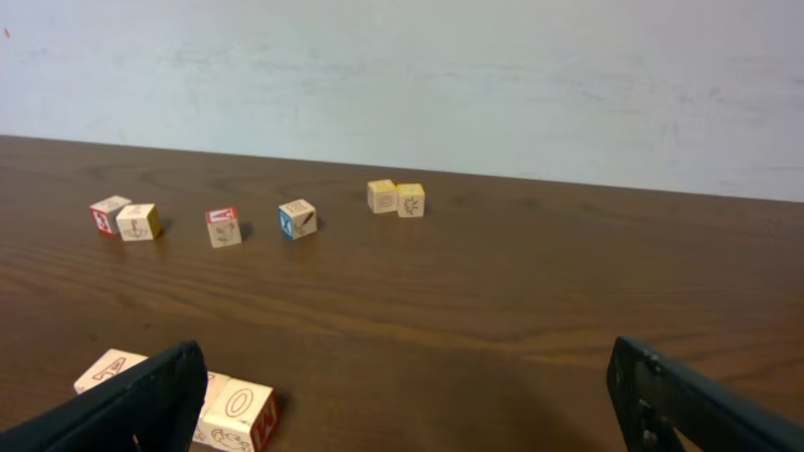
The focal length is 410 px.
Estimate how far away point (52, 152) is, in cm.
61.2
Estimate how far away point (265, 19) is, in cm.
52.4
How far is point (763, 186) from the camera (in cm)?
53.4
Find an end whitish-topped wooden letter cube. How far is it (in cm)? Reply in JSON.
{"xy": [138, 220], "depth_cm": 41.8}
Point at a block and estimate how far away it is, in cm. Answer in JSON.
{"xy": [297, 212], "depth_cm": 43.2}
